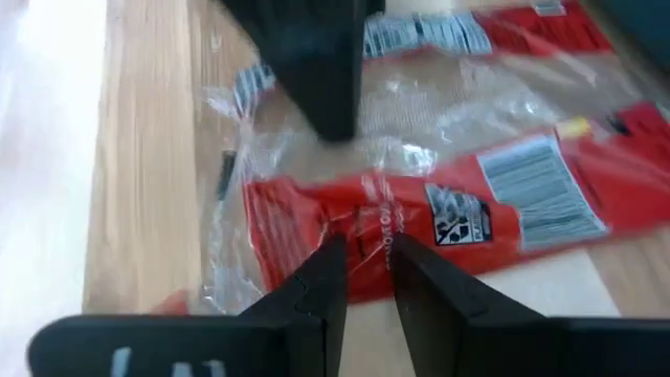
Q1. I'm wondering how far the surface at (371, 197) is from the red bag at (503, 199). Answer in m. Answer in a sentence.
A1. The estimated distance from the surface at (371, 197) to the red bag at (503, 199) is 0.045m.

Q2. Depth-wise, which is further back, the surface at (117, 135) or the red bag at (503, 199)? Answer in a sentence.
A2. Of the surface at (117, 135) and the red bag at (503, 199), the camera is farther from the surface at (117, 135).

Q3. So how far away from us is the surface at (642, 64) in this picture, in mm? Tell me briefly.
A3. The surface at (642, 64) lies at roughly 146mm from the camera.

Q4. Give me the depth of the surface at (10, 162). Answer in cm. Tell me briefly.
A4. Measured from the camera, the surface at (10, 162) is 14.8cm away.

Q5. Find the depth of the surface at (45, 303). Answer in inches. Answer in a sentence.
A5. Relative to the camera, the surface at (45, 303) sits at a depth of 4.7in.

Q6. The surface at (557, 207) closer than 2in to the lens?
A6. no

